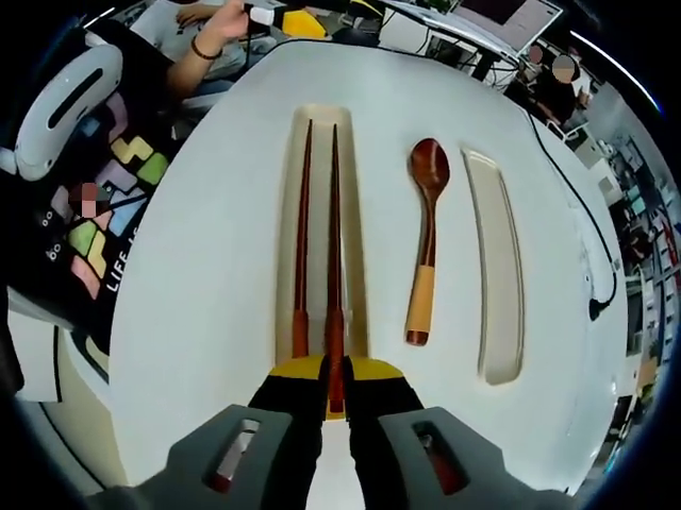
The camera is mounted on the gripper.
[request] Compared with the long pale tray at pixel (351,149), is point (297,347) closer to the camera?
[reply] Yes.
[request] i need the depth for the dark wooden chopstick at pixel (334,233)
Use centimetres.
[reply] 15.3cm or so.
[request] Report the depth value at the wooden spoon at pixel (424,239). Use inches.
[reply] It's 6.4in away.
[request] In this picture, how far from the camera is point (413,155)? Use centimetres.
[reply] Estimated at 18.0cm.
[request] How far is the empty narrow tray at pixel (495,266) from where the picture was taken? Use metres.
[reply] Its depth is about 0.162m.
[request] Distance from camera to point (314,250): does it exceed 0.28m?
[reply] No.
